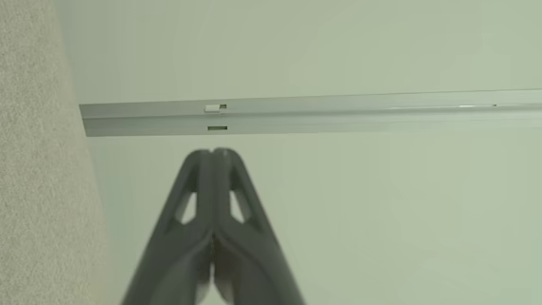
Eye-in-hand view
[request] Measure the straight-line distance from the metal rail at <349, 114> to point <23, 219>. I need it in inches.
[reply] 24.9
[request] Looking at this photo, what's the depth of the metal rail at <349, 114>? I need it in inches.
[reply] 32.9
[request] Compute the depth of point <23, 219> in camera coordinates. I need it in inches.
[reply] 11.5
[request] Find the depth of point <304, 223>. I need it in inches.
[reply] 38.4
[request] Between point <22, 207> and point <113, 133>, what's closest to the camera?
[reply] point <22, 207>
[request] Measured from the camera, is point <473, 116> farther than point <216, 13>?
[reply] Yes.
